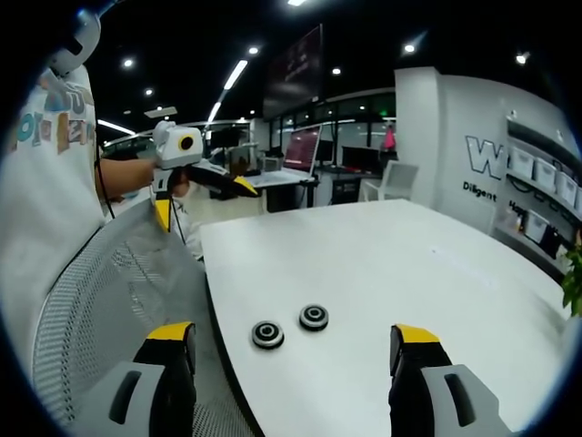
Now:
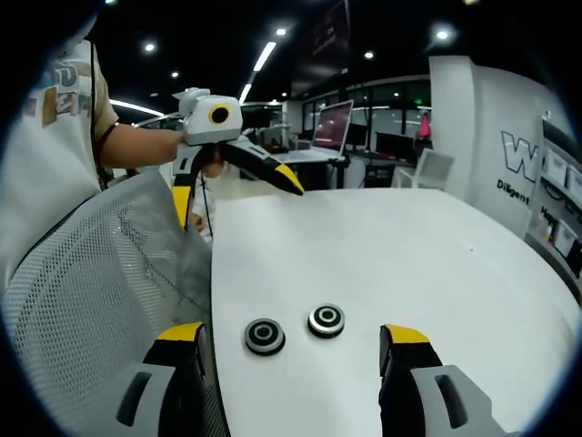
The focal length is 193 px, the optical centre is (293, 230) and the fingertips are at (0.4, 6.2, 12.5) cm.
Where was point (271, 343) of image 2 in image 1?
[273, 339]
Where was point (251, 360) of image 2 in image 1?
[259, 354]
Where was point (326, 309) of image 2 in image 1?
[312, 308]
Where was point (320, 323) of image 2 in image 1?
[309, 319]
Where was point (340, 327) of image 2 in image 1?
[325, 321]
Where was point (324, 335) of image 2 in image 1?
[313, 328]
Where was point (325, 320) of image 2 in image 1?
[313, 316]
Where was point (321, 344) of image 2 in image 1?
[312, 336]
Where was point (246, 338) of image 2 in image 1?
[253, 336]
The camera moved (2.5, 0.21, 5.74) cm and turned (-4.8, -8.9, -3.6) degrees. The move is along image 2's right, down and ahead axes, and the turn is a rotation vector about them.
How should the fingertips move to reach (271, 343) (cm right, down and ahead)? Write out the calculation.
Same point in image 1: (273, 339)
Lens distortion: large, but it mostly cancels out here
With the camera's turn undone = (273, 339) rotated by (4.8, 8.9, 3.6) degrees = (297, 318)
Shift in x = 297 - 271 = 26 px
Pixels from centre = 297 - 293 = 4 px
Depth = (focal length × move right - pixels from centre × move ahead) / shift = (193 × 2.5 - 4 × 5.74) / 26 = (482.5 - 22.96) / 26 = 459.54 / 26 = 17.7 cm
Right of the camera ≈ -2.3 cm
Down from the camera ≈ 11.9 cm
Offset = (right, down, depth) - fingertips = (-2.3, 11.9, 17.7) - (0.4, 6.2, 12.5) = (-2.7, 5.7, 5.2) cm
Between the fingers? no
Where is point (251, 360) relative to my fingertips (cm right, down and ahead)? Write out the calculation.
Same point in image 1: (259, 354)
Lens distortion: large, but it mostly cancels out here
With the camera's turn undone = (259, 354) rotated by (4.8, 8.9, 3.6) degrees = (283, 329)
Shift in x = 283 - 251 = 32 px
Pixels from centre = 283 - 293 = -10 px
Depth = (focal length × move right - pixels from centre × move ahead) / shift = (193 × 2.5 - (-10) × 5.74) / 32 = (482.5 - (-57.4)) / 32 = 539.9 / 32 = 16.9 cm
Right of the camera ≈ -4.5 cm
Down from the camera ≈ 14.0 cm
Offset = (right, down, depth) - fingertips = (-4.5, 14.0, 16.9) - (0.4, 6.2, 12.5) = (-4.9, 7.8, 4.4) cm
Between the fingers? no
